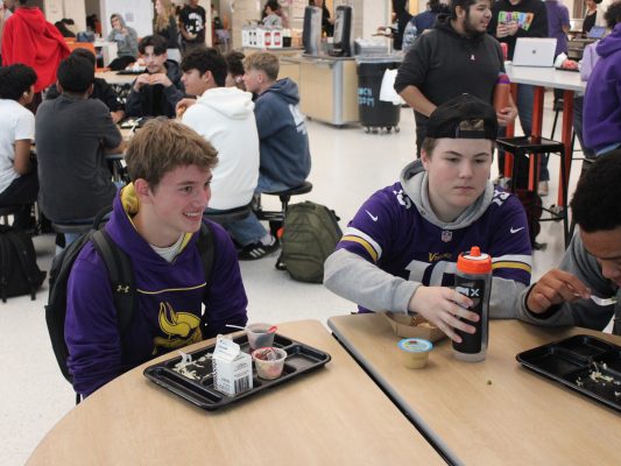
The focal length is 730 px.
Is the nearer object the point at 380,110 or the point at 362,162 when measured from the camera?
the point at 362,162

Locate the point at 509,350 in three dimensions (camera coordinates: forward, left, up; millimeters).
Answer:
(1699, -464, -273)

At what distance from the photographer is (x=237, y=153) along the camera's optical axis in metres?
4.21

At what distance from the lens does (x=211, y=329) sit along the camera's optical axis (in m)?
2.11

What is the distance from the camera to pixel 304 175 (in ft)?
15.7

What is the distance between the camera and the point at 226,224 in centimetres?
432

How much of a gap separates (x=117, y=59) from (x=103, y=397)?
22.1 ft

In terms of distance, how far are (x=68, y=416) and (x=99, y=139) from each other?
292 centimetres

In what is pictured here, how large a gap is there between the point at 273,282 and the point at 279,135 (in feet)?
3.38

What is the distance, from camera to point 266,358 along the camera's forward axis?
1.60 m

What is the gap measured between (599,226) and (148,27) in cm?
1250

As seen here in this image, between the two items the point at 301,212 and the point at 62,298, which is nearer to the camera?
the point at 62,298

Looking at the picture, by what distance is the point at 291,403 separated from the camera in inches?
57.6

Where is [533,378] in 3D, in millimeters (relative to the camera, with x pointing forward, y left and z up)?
(1562, -477, -311)

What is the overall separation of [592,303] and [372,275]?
0.57 m

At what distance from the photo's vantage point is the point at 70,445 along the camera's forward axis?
4.32 ft

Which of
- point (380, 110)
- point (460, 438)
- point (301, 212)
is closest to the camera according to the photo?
point (460, 438)

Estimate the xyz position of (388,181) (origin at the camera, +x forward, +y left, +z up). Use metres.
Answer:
(6.53, -0.70, 0.46)

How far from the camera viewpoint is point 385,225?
2058mm

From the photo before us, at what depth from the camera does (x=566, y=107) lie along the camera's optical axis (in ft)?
17.7

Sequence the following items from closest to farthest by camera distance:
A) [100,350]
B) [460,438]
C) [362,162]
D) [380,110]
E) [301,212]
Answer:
[460,438], [100,350], [301,212], [362,162], [380,110]

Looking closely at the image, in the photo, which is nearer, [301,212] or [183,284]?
[183,284]

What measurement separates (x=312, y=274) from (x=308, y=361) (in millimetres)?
2541
